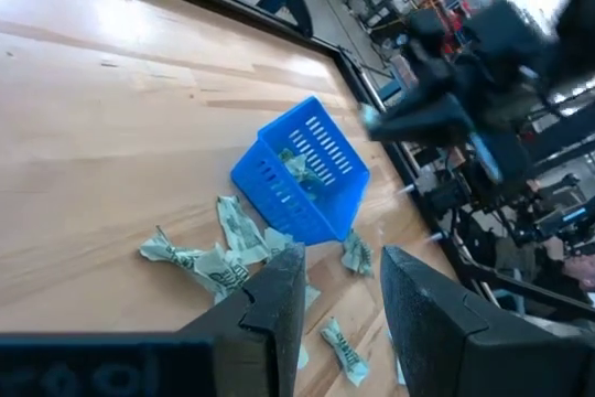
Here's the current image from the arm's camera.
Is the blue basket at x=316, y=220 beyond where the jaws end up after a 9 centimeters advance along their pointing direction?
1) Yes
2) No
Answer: 1) Yes
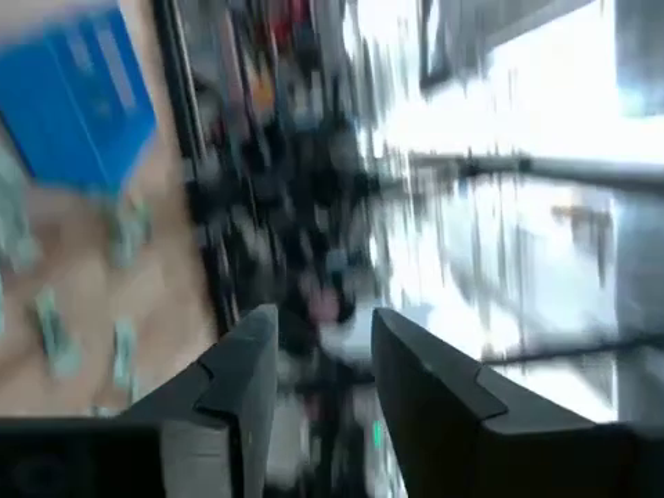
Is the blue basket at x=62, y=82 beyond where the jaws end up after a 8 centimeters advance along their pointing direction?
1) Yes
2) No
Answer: 1) Yes
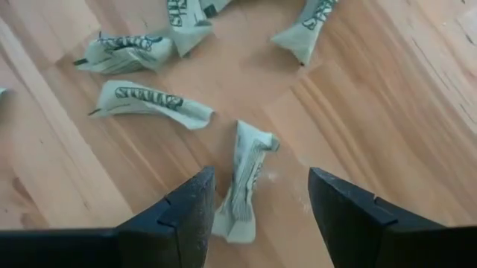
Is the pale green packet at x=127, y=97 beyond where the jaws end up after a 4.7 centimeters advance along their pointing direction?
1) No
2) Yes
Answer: 1) No
